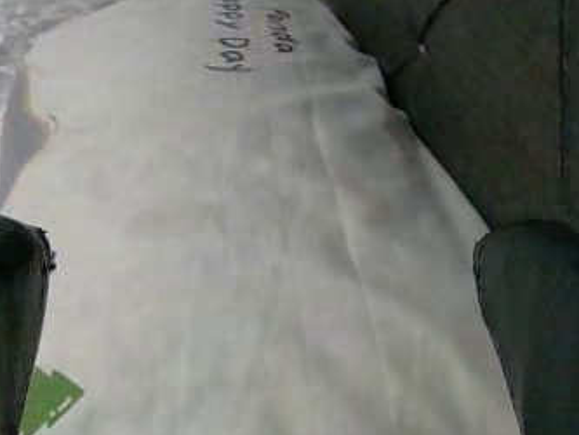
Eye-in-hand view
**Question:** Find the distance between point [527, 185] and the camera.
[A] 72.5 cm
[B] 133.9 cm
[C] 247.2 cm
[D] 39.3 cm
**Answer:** D

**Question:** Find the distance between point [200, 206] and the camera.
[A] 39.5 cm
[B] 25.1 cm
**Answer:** A

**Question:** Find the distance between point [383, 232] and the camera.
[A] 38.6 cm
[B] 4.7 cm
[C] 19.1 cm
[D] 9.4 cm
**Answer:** A

